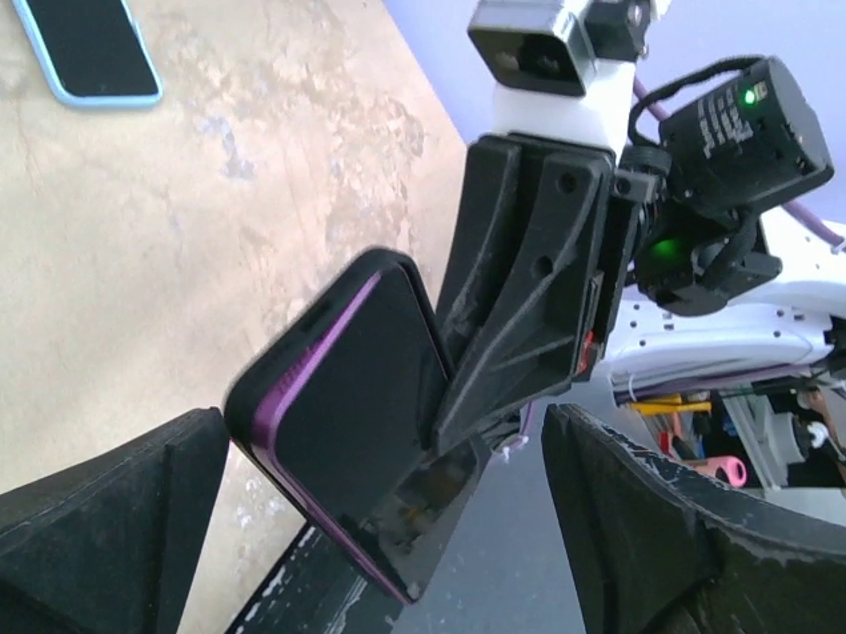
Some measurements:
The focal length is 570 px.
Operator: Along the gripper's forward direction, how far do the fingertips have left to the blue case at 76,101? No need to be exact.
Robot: About 28 centimeters, forward only.
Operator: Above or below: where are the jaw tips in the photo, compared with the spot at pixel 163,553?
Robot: The jaw tips appear above the spot at pixel 163,553 in the photo.
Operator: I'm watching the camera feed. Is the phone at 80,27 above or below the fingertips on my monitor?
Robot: The phone at 80,27 appears above the fingertips in the photo.
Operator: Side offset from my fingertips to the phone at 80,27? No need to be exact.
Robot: 22 centimeters to the left, approximately.
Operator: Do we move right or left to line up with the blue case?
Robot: Pretty sure it's left.
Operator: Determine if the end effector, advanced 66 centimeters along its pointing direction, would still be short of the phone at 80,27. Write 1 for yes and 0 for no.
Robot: 0
